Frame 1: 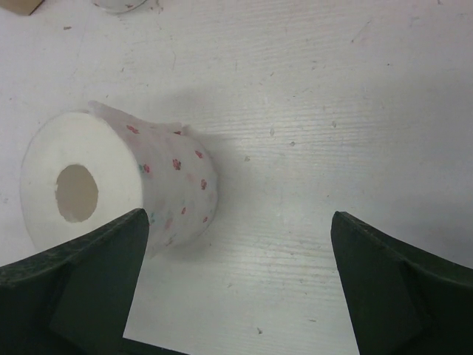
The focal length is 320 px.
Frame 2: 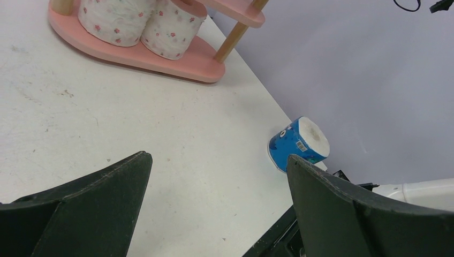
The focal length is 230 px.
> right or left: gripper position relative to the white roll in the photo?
Right
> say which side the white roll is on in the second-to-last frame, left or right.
Left
